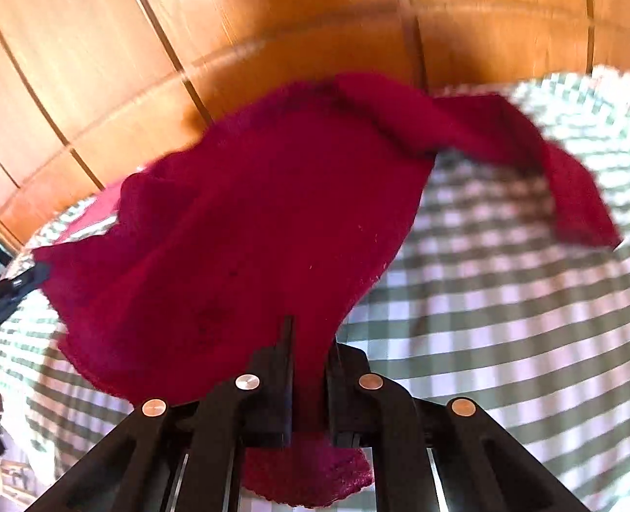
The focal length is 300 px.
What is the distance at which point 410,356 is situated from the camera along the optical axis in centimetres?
17.7

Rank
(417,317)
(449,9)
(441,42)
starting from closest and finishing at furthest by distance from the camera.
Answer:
(417,317) < (449,9) < (441,42)

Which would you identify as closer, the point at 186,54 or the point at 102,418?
the point at 102,418

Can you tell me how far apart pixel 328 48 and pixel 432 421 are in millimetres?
466

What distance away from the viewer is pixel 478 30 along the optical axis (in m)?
0.31

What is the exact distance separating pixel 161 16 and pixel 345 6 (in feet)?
0.93

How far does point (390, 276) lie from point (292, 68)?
0.37 meters

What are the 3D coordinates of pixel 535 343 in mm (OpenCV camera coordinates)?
(146, 59, 152)

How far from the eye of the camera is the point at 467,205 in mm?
236

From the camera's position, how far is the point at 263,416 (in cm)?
7.0

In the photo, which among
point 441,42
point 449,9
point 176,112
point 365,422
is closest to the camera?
point 365,422

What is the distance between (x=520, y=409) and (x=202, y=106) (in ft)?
1.88

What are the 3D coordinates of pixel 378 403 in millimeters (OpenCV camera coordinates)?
(17, 39, 72)

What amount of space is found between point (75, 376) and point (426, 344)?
358mm

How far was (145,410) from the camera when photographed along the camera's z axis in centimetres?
6.3

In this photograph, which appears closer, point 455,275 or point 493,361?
point 493,361

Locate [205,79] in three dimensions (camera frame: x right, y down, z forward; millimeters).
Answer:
(-180, -291, 409)

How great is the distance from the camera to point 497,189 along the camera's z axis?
0.24m

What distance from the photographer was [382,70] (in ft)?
1.29

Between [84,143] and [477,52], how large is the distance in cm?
78.4

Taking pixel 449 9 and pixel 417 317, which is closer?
pixel 417 317

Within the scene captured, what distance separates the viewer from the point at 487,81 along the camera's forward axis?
377mm

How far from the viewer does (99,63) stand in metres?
0.35
